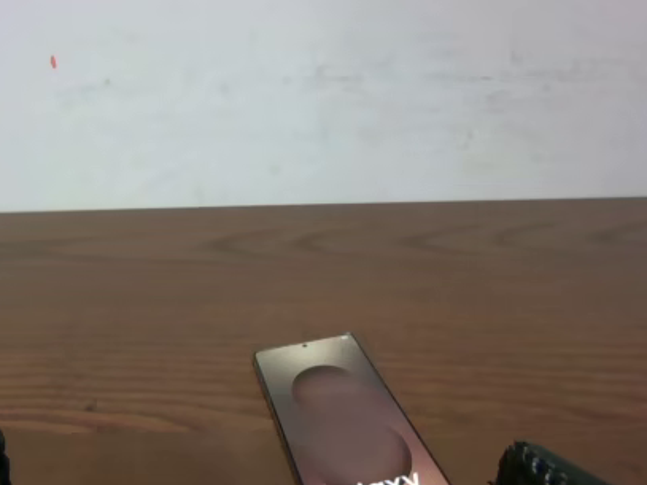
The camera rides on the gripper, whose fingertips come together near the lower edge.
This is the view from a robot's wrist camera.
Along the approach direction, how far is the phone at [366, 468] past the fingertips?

133 millimeters

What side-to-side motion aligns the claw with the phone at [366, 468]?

right by 60 millimeters

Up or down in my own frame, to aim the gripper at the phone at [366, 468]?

down

